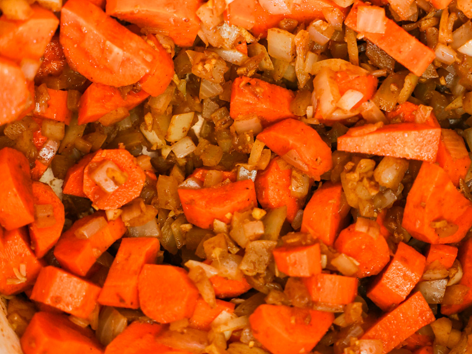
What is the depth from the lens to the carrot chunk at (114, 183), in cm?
38.7
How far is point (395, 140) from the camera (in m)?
0.388
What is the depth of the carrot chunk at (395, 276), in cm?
38.8
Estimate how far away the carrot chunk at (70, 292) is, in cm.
37.9
